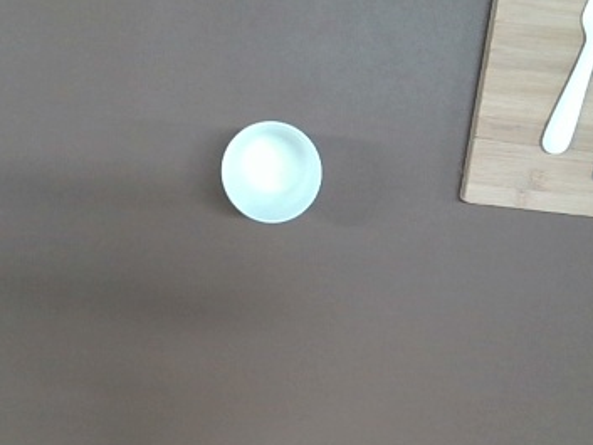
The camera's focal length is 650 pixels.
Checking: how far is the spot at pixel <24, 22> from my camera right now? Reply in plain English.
Estimated at 21.7 inches.
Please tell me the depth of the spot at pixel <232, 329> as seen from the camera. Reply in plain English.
That's 23.6 inches.
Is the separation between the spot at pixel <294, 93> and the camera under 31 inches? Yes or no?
yes
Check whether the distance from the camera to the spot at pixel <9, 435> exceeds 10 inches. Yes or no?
yes
